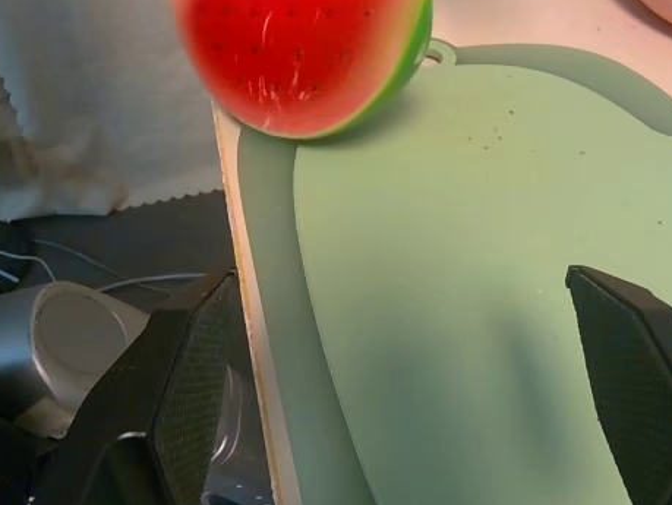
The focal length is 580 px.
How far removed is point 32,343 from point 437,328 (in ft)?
0.757

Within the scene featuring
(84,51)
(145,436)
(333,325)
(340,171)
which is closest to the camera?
(145,436)

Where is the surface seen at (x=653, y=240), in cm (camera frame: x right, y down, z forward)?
(13.0, -0.5, 23.1)

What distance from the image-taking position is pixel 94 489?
0.073m

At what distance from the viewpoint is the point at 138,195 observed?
1338mm

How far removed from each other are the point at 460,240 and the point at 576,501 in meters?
0.105

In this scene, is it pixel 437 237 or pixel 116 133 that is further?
pixel 116 133

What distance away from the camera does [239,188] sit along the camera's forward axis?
0.257 metres

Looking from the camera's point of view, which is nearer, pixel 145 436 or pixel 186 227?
pixel 145 436

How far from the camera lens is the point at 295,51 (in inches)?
9.59

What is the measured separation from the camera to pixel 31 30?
1.027 m

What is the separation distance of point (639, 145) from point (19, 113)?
1165 mm

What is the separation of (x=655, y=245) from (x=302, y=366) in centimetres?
15.1

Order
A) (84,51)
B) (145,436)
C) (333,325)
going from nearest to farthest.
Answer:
(145,436) → (333,325) → (84,51)

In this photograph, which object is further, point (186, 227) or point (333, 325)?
point (186, 227)

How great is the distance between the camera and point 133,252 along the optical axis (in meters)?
1.254

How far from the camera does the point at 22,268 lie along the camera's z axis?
1.211 m

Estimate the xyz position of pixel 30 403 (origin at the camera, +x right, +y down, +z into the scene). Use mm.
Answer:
(-166, 82, 317)

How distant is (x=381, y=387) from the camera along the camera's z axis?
0.632 feet

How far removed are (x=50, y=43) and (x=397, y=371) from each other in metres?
1.092

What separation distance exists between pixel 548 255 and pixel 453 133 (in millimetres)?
83

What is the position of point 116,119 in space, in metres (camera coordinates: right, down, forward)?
(-0.448, -0.272, 1.190)

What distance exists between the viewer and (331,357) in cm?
20.0
